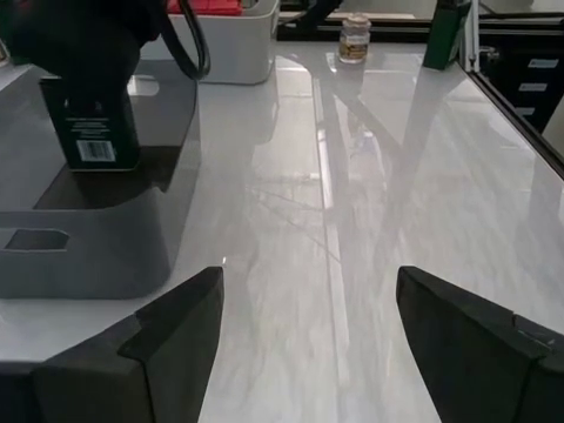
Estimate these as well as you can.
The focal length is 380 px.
Q1. You're trying to reach the green box at (92, 119). Move left or right?
Options: left | right
A1. left

Q2. Is the green box at (92, 119) beyond where the jaws end up after a 14 cm advance along their pointing direction?
Options: No | Yes
A2. Yes

Q3. How far is the green box at (92, 119) from the tool's pointing line, up or down, in the wrist camera image?
Options: down by 2.5 cm | up by 2.5 cm
A3. up by 2.5 cm

